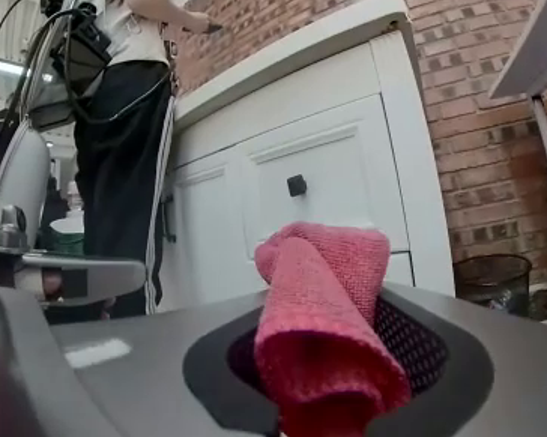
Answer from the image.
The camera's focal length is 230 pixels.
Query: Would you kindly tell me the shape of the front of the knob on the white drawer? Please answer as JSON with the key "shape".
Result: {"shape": "square"}
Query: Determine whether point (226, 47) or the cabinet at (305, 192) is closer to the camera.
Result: cabinet at (305, 192)
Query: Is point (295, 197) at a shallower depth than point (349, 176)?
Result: no
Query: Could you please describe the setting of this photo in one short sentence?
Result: It is an indoor room with white cabinetry and a brick-patterned wall.
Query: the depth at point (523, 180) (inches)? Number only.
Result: 16.0
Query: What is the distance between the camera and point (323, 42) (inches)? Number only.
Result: 10.9
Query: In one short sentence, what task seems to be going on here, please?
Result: A cloth seems to be being placed into or taken out of a dark holder on a grey surface.
